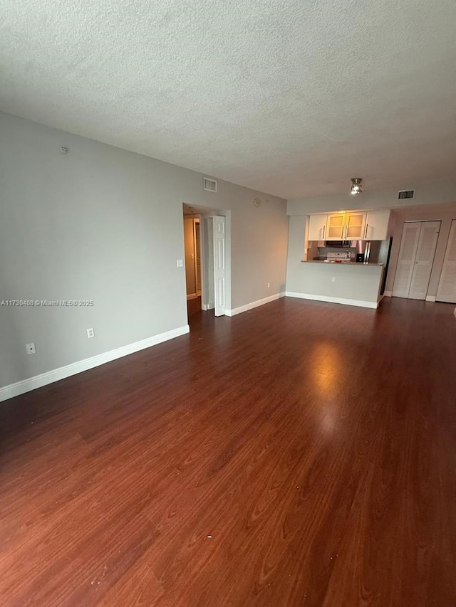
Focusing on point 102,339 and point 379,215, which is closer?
point 102,339

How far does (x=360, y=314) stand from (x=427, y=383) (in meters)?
2.58

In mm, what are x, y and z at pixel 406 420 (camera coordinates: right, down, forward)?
(1535, 1011, 2113)

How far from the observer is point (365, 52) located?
4.67 ft

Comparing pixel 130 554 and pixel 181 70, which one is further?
pixel 181 70

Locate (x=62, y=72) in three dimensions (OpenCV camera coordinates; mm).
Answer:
(-1071, -1497, 1589)

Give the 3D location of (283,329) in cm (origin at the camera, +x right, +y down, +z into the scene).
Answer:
(96, 45, 429)

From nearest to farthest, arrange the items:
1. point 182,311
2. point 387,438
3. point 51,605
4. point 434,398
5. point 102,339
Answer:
point 51,605 < point 387,438 < point 434,398 < point 102,339 < point 182,311

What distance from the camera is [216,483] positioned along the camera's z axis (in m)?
1.56

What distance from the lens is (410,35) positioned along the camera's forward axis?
51.6 inches

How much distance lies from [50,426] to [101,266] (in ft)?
5.53

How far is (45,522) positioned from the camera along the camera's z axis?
1338 millimetres

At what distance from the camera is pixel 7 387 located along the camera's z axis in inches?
93.0

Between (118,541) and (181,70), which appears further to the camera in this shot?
(181,70)

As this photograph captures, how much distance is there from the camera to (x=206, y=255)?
204 inches

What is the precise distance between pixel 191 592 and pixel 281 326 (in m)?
3.64

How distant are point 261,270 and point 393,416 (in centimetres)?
399

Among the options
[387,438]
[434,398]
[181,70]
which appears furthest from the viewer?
[434,398]

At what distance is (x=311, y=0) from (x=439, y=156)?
305cm

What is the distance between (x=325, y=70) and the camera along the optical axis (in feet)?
5.17

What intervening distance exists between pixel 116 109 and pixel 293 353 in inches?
126

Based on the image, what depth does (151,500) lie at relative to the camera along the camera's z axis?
146 cm

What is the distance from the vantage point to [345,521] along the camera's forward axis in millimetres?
1340
